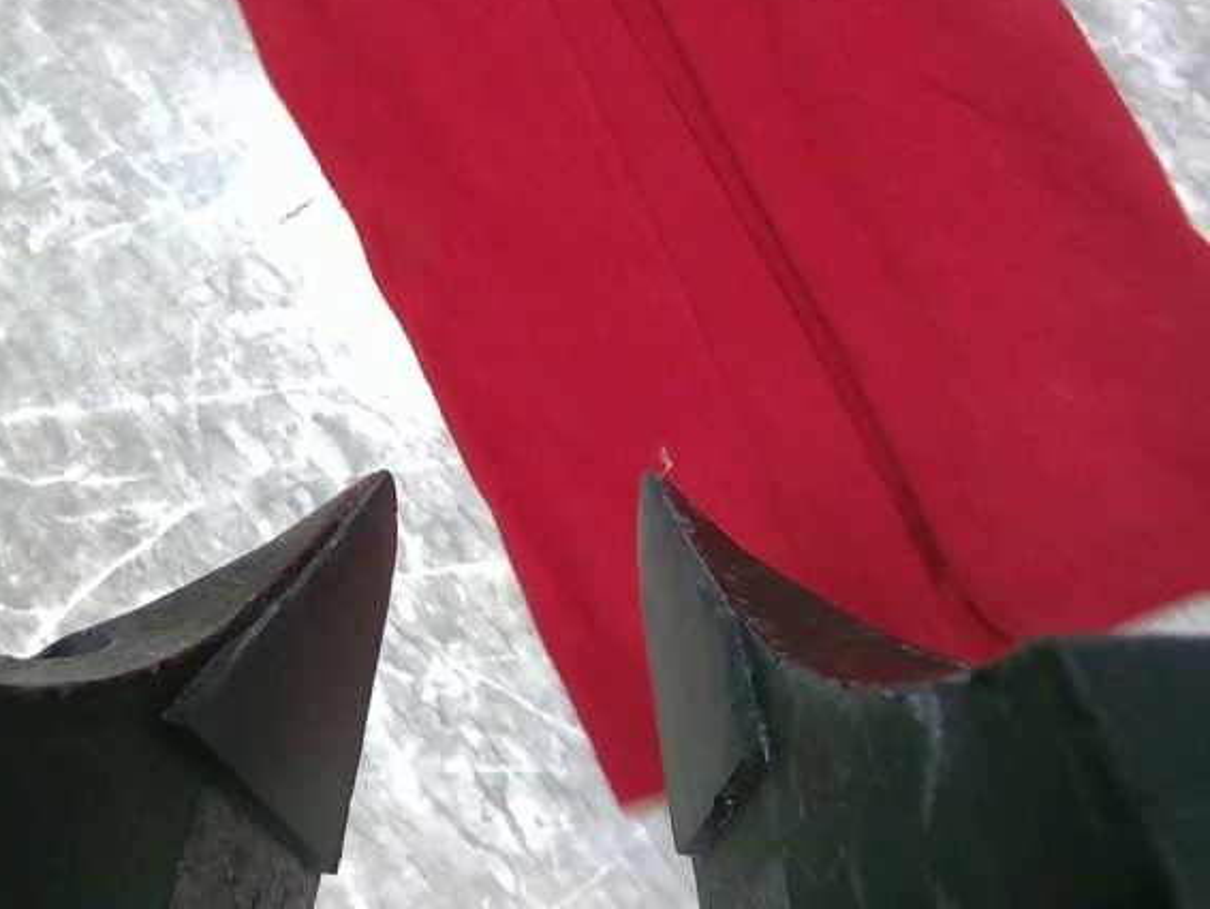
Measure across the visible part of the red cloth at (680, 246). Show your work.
True span ≈ 23.6 cm
Opposite edges: (426, 369), (1088, 49)
Span in the image = √((1088 - 426)² + (369 - 49)²) = 735 px
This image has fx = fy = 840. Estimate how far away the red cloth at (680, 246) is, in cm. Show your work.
Depth = focal length × true span / span in the image = 840 × 23.6 / 735 = 27.0 cm
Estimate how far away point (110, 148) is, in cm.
33.9
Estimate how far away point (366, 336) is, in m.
0.32
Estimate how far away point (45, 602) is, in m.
0.35
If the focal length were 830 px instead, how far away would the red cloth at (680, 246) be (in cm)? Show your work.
Depth = focal length × true span / span in the image = 830 × 23.6 / 735 = 26.7 cm
